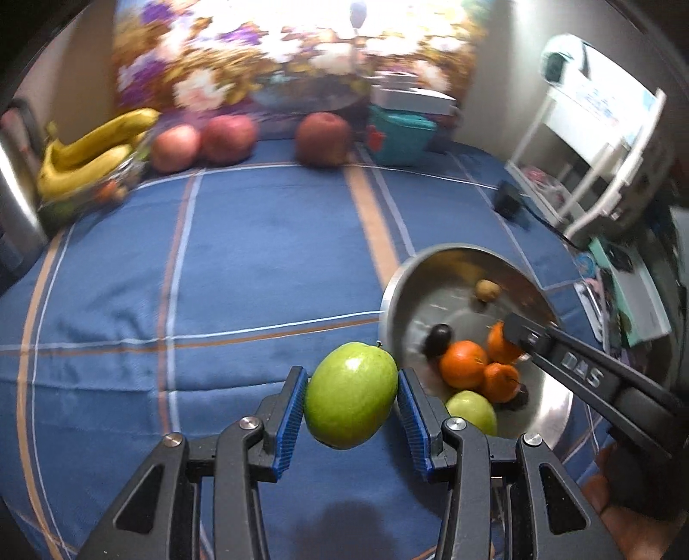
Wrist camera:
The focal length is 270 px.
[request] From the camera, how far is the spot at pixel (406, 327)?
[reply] It's about 222 millimetres away.
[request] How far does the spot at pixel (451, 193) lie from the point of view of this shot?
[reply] I'd say 353 millimetres.
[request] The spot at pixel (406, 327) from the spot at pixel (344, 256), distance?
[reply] Straight line: 88 millimetres.
